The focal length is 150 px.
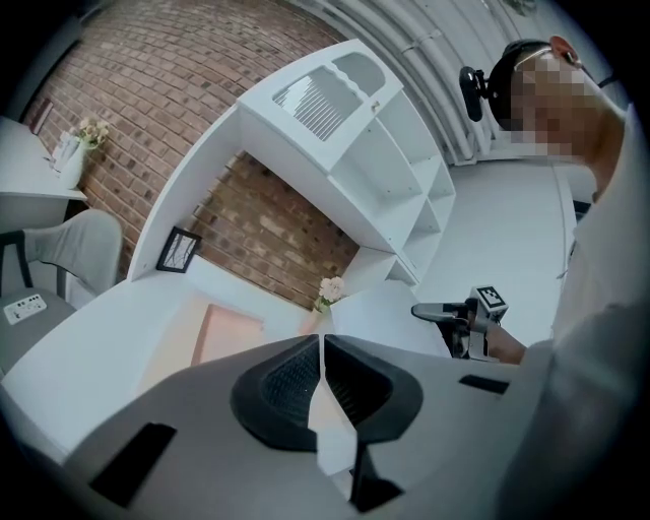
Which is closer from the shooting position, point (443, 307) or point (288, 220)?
point (443, 307)

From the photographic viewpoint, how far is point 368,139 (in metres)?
0.52

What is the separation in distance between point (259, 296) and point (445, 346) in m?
0.64

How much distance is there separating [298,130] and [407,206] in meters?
0.57

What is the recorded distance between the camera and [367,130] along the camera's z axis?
0.48 metres

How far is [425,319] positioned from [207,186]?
73.7 centimetres

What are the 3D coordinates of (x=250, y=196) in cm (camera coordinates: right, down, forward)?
(-30.0, -26.8, 59.1)

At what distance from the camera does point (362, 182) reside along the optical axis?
2.363 feet

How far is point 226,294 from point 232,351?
29.4 cm

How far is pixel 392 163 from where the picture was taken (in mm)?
561

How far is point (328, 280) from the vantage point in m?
0.63

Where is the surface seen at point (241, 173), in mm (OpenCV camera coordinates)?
(-334, -363, 552)

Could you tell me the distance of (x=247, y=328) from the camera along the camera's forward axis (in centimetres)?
43.7

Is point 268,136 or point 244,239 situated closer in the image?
point 268,136

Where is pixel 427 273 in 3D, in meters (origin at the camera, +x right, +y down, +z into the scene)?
(0.784, 0.104, 1.004)

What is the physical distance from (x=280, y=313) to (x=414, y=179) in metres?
0.85

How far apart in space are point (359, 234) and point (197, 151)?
2.022 feet

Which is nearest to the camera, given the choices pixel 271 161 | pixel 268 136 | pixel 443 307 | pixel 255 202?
pixel 443 307

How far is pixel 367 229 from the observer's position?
554 millimetres

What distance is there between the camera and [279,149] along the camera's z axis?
1.232 feet

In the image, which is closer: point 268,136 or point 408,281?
point 268,136

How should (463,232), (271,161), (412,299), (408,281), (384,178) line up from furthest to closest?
(463,232)
(408,281)
(384,178)
(271,161)
(412,299)

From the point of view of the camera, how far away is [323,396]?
1.113 ft
